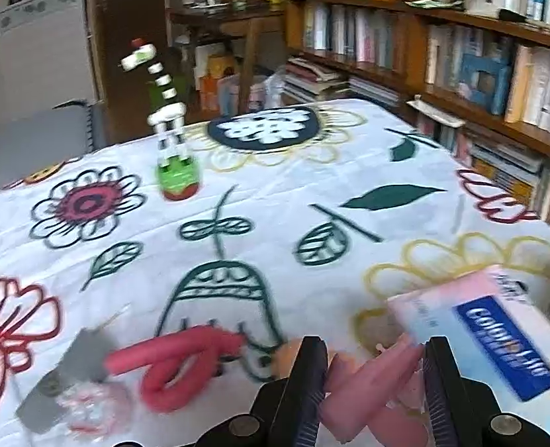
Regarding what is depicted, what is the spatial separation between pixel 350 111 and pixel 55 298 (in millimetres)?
463

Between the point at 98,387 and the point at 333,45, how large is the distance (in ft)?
5.26

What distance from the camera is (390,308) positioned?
232 mm

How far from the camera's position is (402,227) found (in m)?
0.36

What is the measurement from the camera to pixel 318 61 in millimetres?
1575

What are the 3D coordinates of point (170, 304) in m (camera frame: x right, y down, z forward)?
(-0.084, 0.061, 0.309)

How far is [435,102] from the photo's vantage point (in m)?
1.07

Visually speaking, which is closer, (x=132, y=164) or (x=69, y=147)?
(x=132, y=164)

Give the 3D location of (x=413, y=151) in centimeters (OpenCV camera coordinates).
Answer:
(16.8, -9.0, 47.7)

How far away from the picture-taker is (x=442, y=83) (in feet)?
3.63

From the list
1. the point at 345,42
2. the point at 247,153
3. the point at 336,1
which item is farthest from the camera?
the point at 345,42

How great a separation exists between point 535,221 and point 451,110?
77.4 cm

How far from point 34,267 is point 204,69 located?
2664 millimetres

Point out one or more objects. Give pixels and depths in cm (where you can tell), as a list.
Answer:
- bookshelf (542,54): 75.9 cm
- tissue pack (508,359): 18.2 cm
- flowered tablecloth (257,212): 39.7 cm
- orange ball (286,355)
- zebra-striped giraffe toy (167,133): 39.9 cm
- pink soft toy (368,387): 11.4 cm

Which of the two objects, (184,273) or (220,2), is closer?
(184,273)

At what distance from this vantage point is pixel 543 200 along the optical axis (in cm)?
90.2

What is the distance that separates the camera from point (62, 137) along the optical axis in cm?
170.2

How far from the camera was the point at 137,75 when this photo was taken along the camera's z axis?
372.1cm
